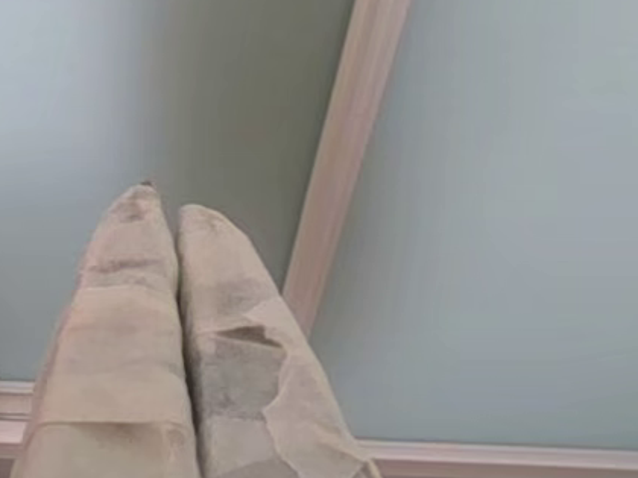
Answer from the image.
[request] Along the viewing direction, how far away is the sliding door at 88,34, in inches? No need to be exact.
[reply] Around 20in.
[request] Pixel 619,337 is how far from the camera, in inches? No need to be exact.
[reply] Around 28in.
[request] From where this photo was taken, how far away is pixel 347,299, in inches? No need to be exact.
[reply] Around 26in.
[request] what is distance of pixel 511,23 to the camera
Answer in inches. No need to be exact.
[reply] Around 20in.
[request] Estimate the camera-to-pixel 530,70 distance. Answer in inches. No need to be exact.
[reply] Around 21in.
